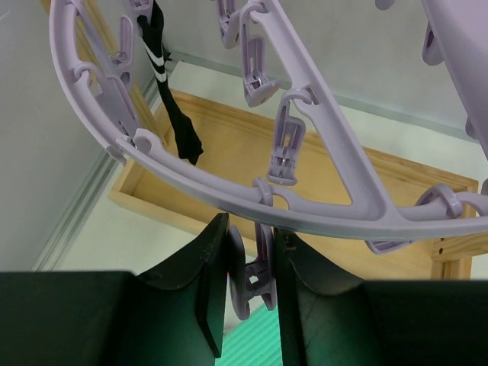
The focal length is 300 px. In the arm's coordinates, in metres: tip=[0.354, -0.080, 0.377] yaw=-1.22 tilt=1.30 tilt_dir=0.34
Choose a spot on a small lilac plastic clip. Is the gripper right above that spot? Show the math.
Small lilac plastic clip: pixel (258, 286)
Going straight down, the gripper lands at: (249, 221)
Offset right in the image ≈ 0.003 m
Offset up in the image ≈ -0.032 m
Image right, in the arm's axes = (cos(yaw), sin(yaw)) = (cos(-1.22), sin(-1.22)) = (0.344, -0.939)
Image up, in the arm's axes = (-sin(yaw), cos(yaw)) = (0.939, 0.344)
Move = offset right × image right + offset up × image up = 0.003 × (0.344, -0.939) + (-0.032) × (0.939, 0.344) = (-0.029, -0.014) m
Target = tip + move = (0.354, -0.080) + (-0.029, -0.014) = (0.325, -0.094) m
Distance to move = √((-0.029)² + (-0.014)²) = 0.032 m
Lined up (within 0.02 m)? 0.032 ≥ 0.02, so no
